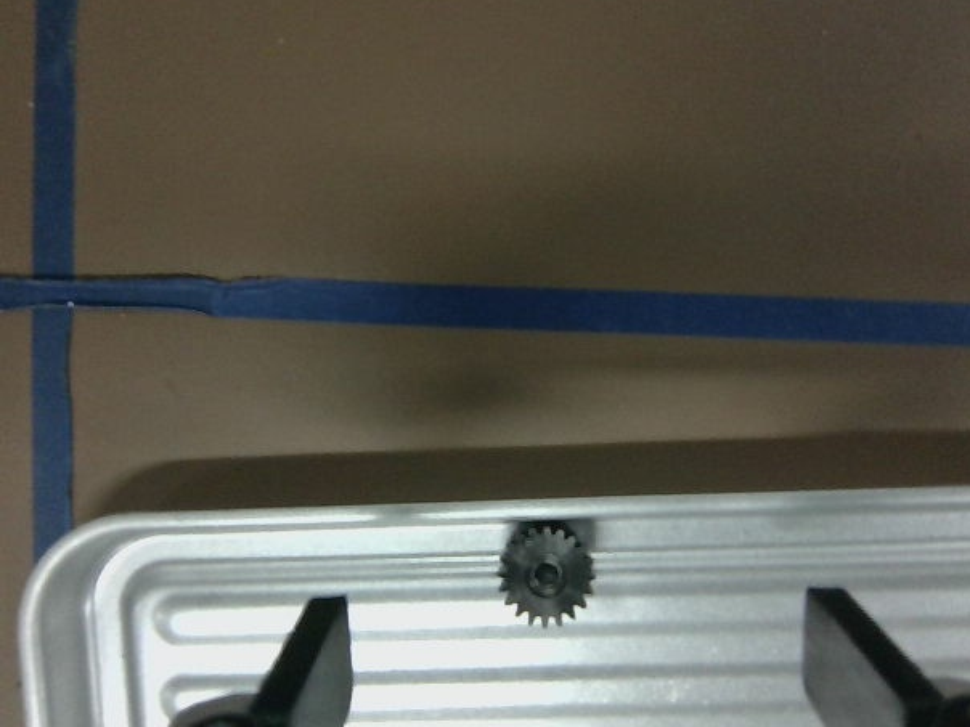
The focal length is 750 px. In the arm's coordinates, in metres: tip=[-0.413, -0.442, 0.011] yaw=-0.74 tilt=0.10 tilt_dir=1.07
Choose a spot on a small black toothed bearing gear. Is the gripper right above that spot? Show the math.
Small black toothed bearing gear: pixel (548, 575)
Where the gripper would land: (571, 607)
Gap right in the picture ~ -0.005 m
Gap up in the picture ~ 0.007 m
Picture right, in the arm's axes = (cos(yaw), sin(yaw)) = (cos(-0.74), sin(-0.74)) = (0.738, -0.674)
Picture up, in the arm's axes = (-sin(yaw), cos(yaw)) = (0.674, 0.738)
Move = gap right * picture right + gap up * picture up = -0.005 * (0.738, -0.674) + 0.007 * (0.674, 0.738) = (0.001, 0.009) m
New position = tip + move = (-0.413, -0.442) + (0.001, 0.009) = (-0.412, -0.433) m
Length of the move = sqrt(0.001**2 + 0.009**2) = 0.009 m
Lined up (within 0.02 m)? 0.009 < 0.02, so yes
